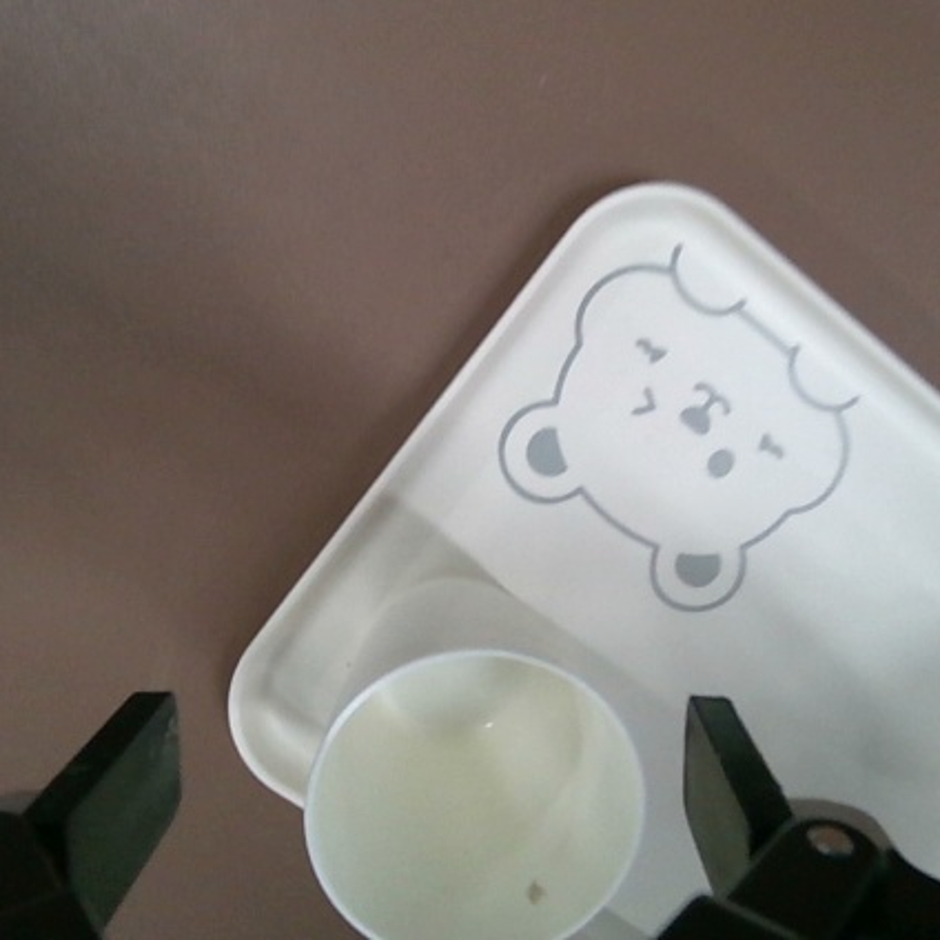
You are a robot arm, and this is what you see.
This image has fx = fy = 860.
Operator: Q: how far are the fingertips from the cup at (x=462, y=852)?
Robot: Approximately 78 millimetres
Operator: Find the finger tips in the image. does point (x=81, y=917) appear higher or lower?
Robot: Lower
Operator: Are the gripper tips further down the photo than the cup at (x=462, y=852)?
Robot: No
